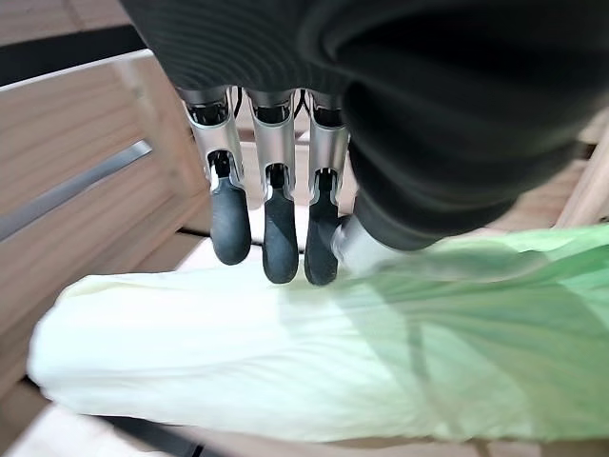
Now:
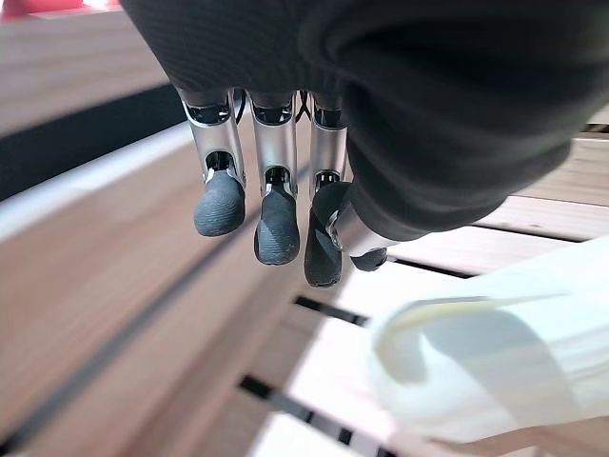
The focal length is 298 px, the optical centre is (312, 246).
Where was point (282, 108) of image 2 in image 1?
on the gripper
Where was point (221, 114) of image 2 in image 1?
on the gripper
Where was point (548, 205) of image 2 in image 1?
hidden
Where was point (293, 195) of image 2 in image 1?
on the gripper
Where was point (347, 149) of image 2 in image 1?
on the gripper
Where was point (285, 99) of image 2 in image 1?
on the gripper
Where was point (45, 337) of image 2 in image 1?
out of view
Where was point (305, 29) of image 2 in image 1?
on the gripper
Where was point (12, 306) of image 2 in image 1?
out of view
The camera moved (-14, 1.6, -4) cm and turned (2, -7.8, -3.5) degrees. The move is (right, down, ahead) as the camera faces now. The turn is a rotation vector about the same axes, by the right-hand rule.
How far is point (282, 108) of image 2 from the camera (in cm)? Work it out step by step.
Same point in image 1: it moves with the camera, so can't triangulate
Depth ≈ 12.1 cm
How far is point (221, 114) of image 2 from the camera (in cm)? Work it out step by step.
Same point in image 1: it moves with the camera, so can't triangulate
Depth ≈ 11.3 cm
